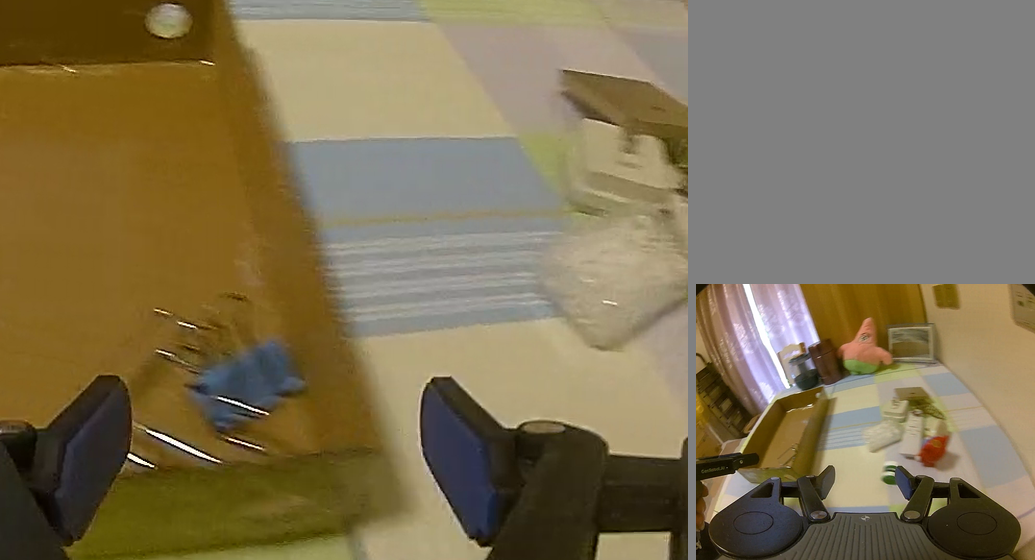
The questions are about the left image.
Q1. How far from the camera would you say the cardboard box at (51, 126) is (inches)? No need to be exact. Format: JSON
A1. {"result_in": 17}

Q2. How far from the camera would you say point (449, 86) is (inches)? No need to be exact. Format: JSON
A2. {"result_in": 20}

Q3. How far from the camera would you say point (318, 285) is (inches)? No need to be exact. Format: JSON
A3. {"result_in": 12}

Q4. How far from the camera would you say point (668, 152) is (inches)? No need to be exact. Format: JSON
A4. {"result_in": 18}

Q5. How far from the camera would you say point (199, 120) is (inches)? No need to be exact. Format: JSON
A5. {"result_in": 18}

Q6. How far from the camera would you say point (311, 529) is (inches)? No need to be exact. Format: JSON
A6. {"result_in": 11}

